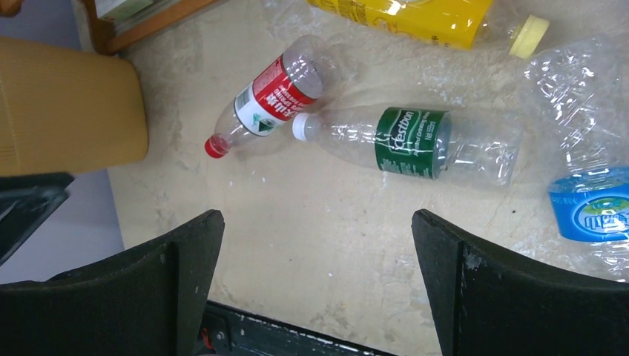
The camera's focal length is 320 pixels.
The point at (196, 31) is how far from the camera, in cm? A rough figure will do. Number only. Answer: 49
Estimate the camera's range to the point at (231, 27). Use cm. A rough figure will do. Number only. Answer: 45
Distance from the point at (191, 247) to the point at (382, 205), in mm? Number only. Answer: 289
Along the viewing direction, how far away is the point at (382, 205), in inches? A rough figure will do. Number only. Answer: 15
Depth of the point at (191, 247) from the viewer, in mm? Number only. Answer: 113
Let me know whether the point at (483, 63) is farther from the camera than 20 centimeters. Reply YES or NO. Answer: YES.
